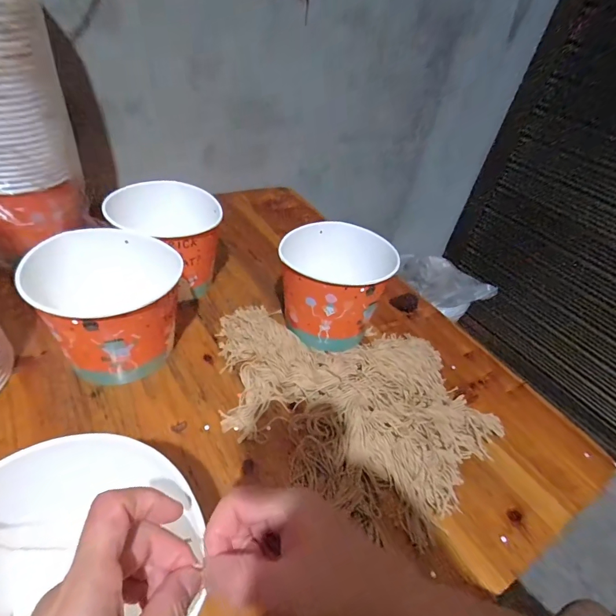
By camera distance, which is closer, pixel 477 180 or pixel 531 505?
pixel 531 505

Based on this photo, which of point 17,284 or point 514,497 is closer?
point 17,284

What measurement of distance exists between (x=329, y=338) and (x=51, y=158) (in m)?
0.468

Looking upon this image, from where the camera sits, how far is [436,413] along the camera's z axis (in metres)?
0.473

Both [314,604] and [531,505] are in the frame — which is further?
[531,505]

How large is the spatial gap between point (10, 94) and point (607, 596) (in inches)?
66.03

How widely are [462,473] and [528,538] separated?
84mm

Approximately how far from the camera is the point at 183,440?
426 mm

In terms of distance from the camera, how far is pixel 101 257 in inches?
17.36

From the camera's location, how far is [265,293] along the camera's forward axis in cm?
63.1

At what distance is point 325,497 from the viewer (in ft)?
1.299

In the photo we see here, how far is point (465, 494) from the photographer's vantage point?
42.1cm

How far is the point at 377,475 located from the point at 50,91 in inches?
25.33

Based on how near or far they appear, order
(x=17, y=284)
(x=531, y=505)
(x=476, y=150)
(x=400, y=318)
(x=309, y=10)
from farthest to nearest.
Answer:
(x=476, y=150) > (x=309, y=10) > (x=400, y=318) > (x=531, y=505) > (x=17, y=284)

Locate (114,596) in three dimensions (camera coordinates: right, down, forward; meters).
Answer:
(-0.088, 0.131, 0.170)

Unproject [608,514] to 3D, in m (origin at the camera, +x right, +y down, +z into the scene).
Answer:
(0.860, 0.591, 1.076)

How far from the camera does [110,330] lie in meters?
0.397

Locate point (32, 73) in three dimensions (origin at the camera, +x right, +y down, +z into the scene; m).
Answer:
(-0.347, -0.295, 0.473)

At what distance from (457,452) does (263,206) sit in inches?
26.00

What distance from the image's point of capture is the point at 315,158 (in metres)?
1.038

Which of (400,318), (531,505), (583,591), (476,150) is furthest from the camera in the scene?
(476,150)

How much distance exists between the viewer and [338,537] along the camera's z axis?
373 millimetres

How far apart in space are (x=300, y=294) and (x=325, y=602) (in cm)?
32.7
